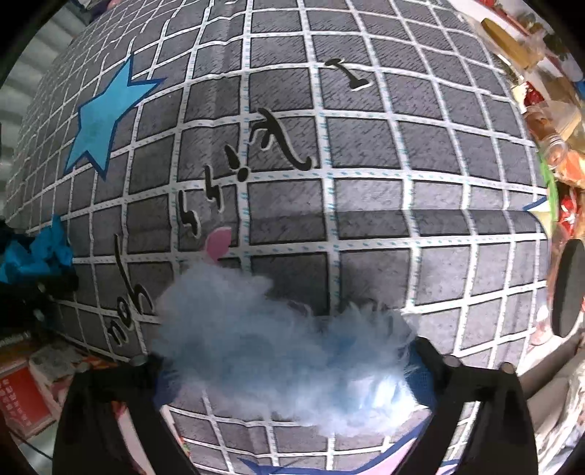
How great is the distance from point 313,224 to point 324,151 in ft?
0.122

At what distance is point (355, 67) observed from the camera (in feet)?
0.324

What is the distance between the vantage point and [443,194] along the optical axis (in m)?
0.100

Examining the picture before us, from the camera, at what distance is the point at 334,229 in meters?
0.104

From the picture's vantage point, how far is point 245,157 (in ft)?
0.343

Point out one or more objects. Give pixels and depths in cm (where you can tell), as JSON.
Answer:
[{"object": "black disc", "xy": [567, 289]}, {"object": "grey grid-pattern mat", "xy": [366, 205], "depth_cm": 10.3}, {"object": "bright blue cloth", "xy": [37, 252]}, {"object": "pale blue fluffy toy", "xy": [278, 347], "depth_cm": 9.5}, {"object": "blue star", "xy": [101, 121]}]

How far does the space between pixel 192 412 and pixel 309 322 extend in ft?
0.376

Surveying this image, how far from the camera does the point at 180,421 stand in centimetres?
11.6

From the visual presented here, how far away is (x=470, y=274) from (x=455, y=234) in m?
0.027

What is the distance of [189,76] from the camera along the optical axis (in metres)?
0.104

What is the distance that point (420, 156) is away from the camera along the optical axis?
100mm

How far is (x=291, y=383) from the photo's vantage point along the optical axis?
89mm

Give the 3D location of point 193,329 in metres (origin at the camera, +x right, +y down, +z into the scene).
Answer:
(-0.051, 0.040, 0.099)

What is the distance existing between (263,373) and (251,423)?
0.065 meters

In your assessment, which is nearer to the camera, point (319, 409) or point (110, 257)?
point (319, 409)

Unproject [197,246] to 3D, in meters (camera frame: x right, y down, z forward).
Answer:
(-0.050, -0.001, 0.107)
